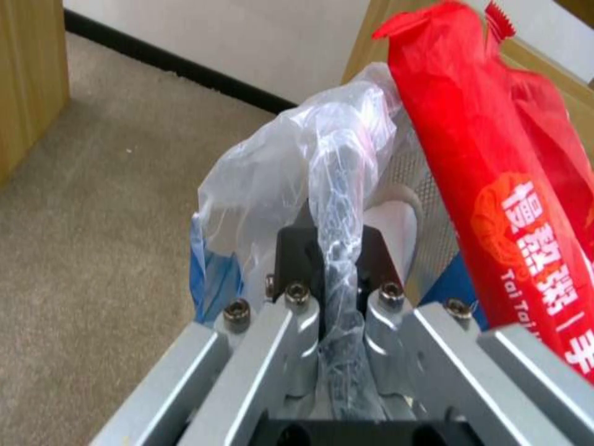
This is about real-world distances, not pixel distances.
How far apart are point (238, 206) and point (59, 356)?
439 mm

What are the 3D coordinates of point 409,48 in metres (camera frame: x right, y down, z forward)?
(0.044, -0.052, 0.120)

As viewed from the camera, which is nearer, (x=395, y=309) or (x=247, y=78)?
(x=395, y=309)

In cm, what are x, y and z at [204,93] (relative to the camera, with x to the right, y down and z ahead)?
(-31.0, -32.5, 100.6)

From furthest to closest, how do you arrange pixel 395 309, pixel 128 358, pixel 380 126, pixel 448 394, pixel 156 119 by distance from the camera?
pixel 156 119 > pixel 128 358 > pixel 380 126 > pixel 395 309 > pixel 448 394

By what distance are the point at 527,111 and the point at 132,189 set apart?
2.280ft

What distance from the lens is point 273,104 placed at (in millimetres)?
1084

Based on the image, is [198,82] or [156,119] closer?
[156,119]

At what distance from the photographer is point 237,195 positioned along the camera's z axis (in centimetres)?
14.4

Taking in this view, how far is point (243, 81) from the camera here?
3.423 ft

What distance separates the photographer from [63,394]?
0.399 meters

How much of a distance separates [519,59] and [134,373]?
60.0 centimetres

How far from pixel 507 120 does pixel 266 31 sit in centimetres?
97.8

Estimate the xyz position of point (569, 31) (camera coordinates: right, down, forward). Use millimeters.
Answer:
(902, -478, 1009)

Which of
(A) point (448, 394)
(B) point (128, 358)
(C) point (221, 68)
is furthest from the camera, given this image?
(C) point (221, 68)

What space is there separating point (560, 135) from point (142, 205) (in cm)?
67.1

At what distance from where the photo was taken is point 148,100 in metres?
0.866

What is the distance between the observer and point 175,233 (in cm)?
62.7

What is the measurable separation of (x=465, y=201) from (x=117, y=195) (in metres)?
0.671

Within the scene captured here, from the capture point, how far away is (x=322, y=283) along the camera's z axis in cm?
10.0

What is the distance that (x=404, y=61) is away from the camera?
0.401 feet

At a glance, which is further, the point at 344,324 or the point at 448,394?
the point at 344,324

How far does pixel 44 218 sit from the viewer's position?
537mm
